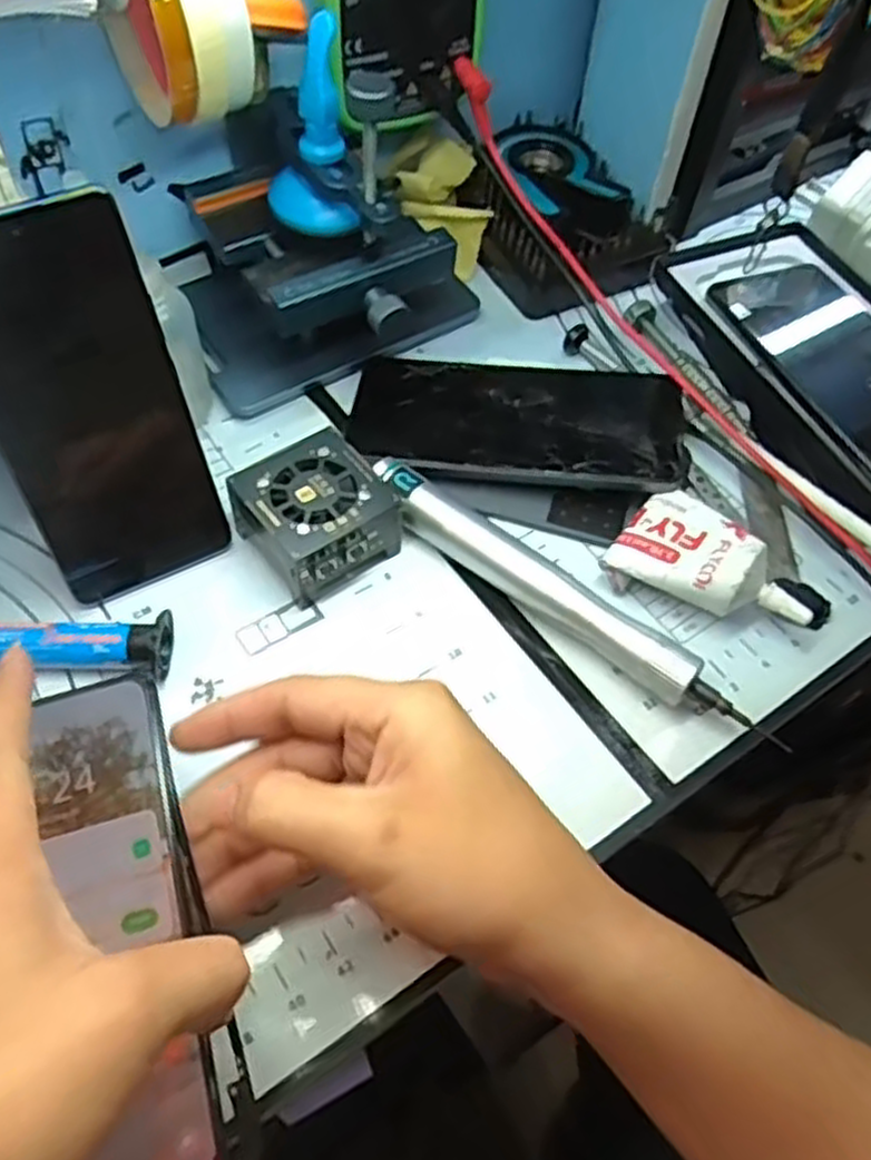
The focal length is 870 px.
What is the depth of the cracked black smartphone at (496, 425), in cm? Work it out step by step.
Edges: (349, 414), (683, 436)
Real size across the view ≈ 16.7 cm
Size in the image = sqrt((683 - 349)^2 + (436 - 414)^2) = 335 px
Depth = focal length * real size / size in the image = 870 * 16.7 / 335 = 43.4 cm
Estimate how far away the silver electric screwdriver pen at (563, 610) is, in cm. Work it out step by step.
Edges: (373, 469), (789, 750)
Real size across the view ≈ 22.1 cm
Size in the image = sqrt((789 - 373)^2 + (750 - 469)^2) = 502 px
Depth = focal length * real size / size in the image = 870 * 22.1 / 502 = 38.3 cm
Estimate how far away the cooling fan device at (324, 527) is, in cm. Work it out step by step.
Edges: (244, 539), (369, 464)
Real size across the view ≈ 6.5 cm
Size in the image = sqrt((369 - 244)^2 + (539 - 464)^2) = 146 px
Depth = focal length * real size / size in the image = 870 * 6.5 / 146 = 38.7 cm
